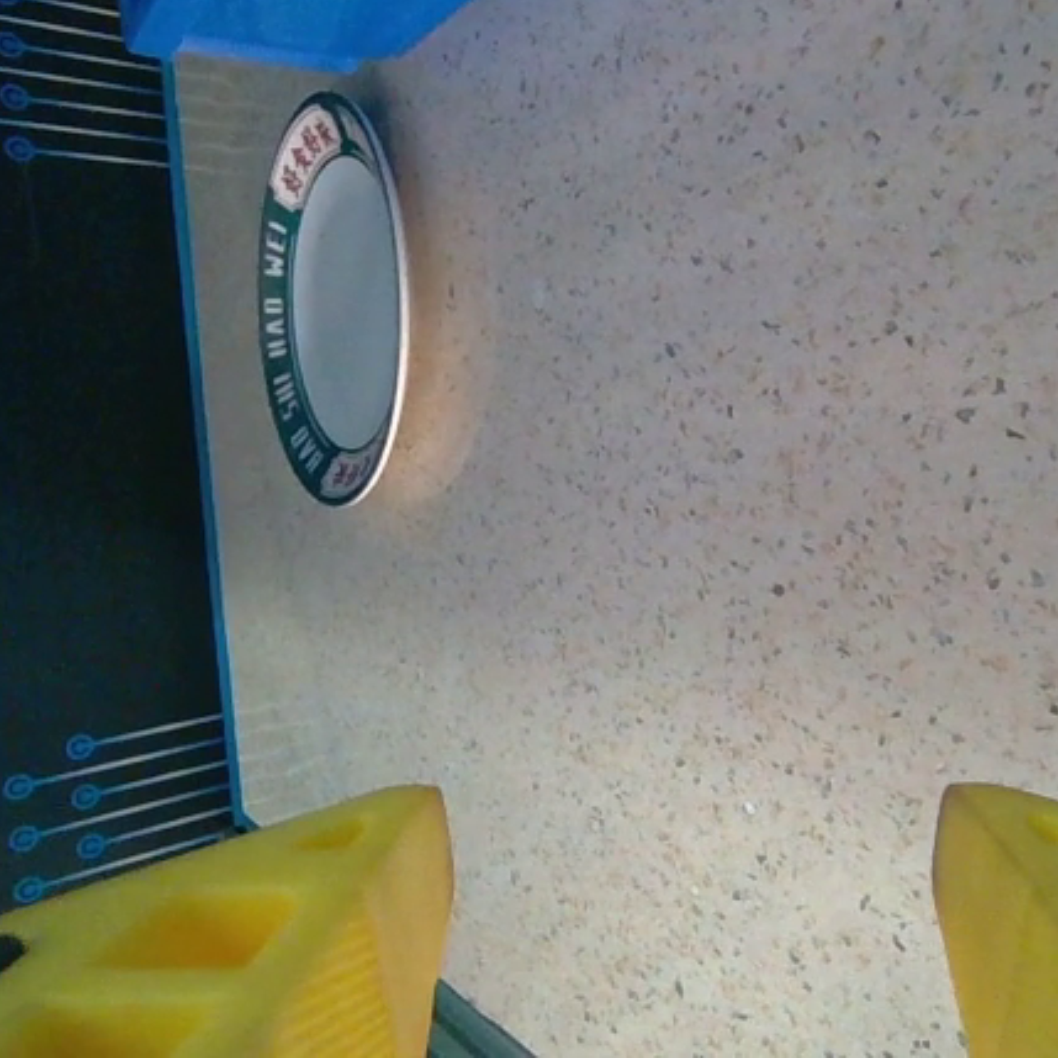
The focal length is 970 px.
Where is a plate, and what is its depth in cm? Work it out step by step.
Position in the image: (331, 242)
Edge pixels: (332, 94), (332, 504)
Apparent size = 504 - 94 = 410 px
True size ~ 17.7 cm
Depth = focal length * true size / apparent size = 970 * 17.7 / 410 = 41.9 cm
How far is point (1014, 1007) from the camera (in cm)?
7.3
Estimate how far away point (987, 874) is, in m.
0.078
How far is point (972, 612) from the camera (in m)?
0.201
